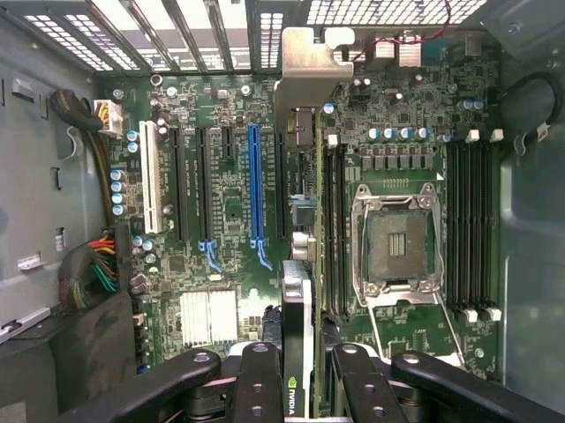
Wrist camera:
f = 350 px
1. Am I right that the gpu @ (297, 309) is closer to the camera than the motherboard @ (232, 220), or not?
Yes.
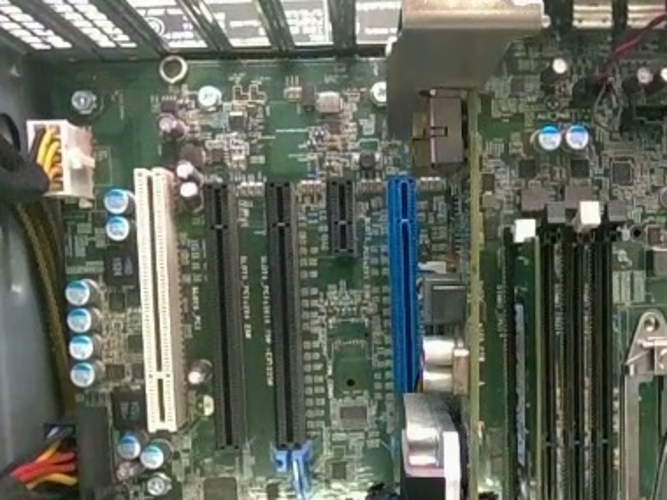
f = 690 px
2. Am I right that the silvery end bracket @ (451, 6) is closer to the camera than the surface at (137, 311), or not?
Yes.
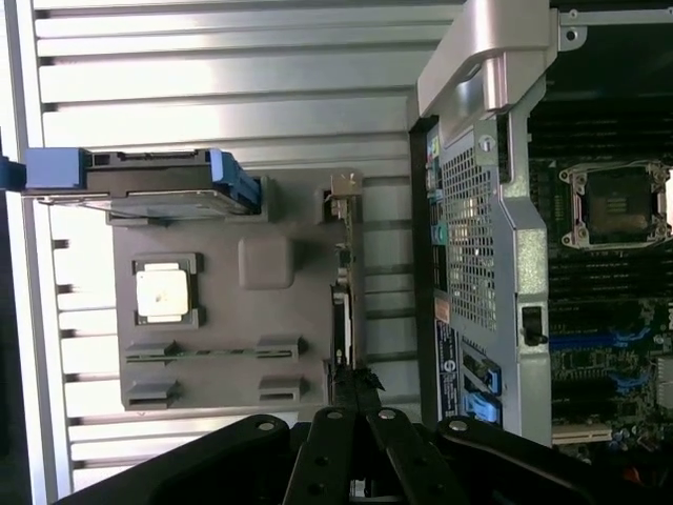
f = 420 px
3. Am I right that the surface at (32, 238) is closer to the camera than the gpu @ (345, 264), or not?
No.
